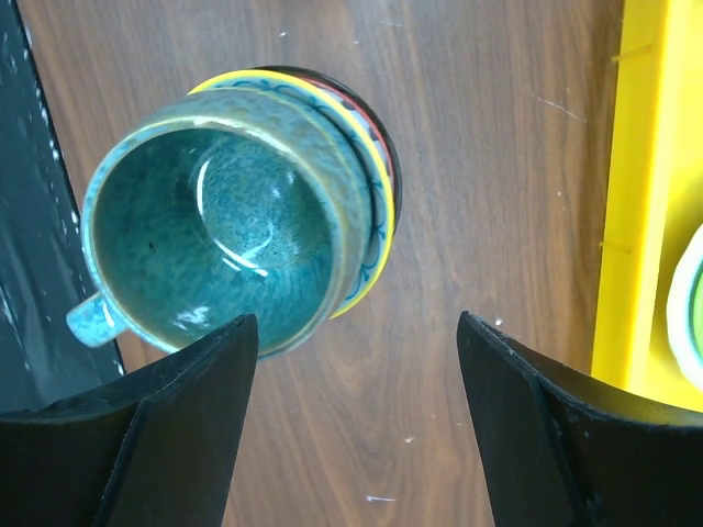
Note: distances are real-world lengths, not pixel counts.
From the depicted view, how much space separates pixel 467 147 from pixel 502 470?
0.792 feet

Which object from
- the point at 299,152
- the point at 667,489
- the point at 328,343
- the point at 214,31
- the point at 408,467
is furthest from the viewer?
the point at 408,467

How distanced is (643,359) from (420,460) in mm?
186

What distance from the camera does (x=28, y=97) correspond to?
0.269 m

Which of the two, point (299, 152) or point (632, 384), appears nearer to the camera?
point (299, 152)

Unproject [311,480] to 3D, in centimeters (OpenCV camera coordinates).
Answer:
(-4.0, 17.4, 35.6)

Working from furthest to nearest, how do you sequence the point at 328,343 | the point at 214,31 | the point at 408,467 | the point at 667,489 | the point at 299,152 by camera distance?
the point at 408,467, the point at 328,343, the point at 214,31, the point at 299,152, the point at 667,489

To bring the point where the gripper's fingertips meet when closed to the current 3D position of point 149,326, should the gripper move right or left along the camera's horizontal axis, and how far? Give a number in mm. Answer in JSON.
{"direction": "left", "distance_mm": 79}

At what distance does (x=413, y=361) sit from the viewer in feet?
1.103

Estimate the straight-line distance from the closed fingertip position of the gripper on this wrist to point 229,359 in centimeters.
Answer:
4.8

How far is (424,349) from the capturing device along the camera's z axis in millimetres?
334

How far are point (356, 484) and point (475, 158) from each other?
27.8 centimetres

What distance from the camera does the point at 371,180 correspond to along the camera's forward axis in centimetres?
18.3

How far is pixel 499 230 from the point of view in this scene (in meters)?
0.315

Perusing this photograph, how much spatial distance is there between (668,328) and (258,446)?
31.8cm

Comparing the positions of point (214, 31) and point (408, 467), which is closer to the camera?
point (214, 31)

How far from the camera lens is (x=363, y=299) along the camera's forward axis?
32.0cm

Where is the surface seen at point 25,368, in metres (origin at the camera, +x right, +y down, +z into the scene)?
(-0.242, 0.071, 0.308)

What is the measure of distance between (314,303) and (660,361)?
0.321 m

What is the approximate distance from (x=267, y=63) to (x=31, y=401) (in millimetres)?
295

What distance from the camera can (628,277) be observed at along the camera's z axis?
278mm

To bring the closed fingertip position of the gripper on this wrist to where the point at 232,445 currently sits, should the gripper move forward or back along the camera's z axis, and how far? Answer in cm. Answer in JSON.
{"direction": "back", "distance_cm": 3.0}

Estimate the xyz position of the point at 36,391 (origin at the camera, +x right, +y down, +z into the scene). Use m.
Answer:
(-0.237, 0.089, 0.313)

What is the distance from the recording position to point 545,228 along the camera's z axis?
31.8cm

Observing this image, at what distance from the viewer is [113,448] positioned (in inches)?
2.46

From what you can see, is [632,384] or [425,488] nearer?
[632,384]

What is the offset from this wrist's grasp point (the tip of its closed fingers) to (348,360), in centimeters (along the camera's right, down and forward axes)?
(-0.7, 5.1, 18.2)
